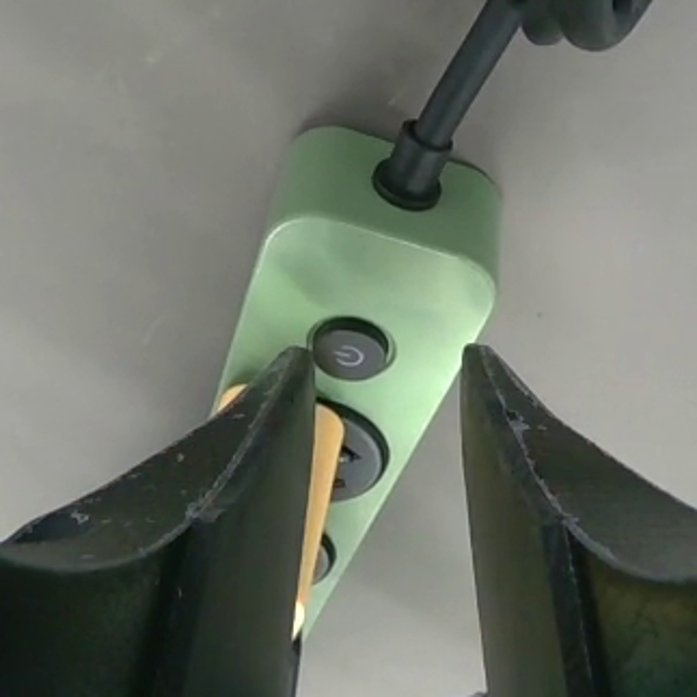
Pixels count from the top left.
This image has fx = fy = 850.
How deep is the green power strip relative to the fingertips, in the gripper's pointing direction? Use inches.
The green power strip: 0.7 inches.
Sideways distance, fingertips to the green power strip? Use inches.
From here, 0.1 inches to the left.
